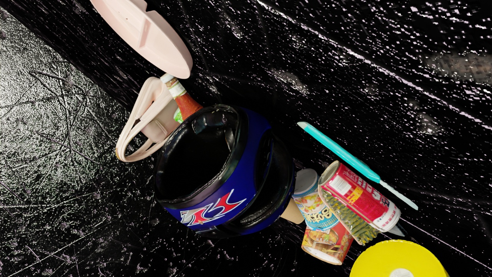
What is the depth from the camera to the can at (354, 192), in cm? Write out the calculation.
Opposite edges: (325, 170), (396, 223)
Physical size across the line of sight ~ 14.9 cm
Apparent size = sqrt((396 - 325)**2 + (223 - 170)**2) = 89 px
Focal length ~ 350 px
Depth = focal length * physical size / apparent size = 350 * 14.9 / 89 = 58.6 cm
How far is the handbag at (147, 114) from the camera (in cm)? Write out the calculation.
Opposite edges: (159, 78), (121, 160)
Physical size across the line of sight ~ 24.3 cm
Apparent size = sqrt((159 - 121)**2 + (160 - 78)**2) = 90 px
Depth = focal length * physical size / apparent size = 350 * 24.3 / 90 = 94.5 cm
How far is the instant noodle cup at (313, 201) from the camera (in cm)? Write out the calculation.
Opposite edges: (298, 171), (325, 230)
Physical size across the line of sight ~ 13.9 cm
Apparent size = sqrt((325 - 298)**2 + (230 - 171)**2) = 65 px
Depth = focal length * physical size / apparent size = 350 * 13.9 / 65 = 74.8 cm
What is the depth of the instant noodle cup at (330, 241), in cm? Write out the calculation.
Opposite edges: (305, 230), (348, 249)
Physical size across the line of sight ~ 12.4 cm
Apparent size = sqrt((348 - 305)**2 + (249 - 230)**2) = 47 px
Depth = focal length * physical size / apparent size = 350 * 12.4 / 47 = 92.3 cm
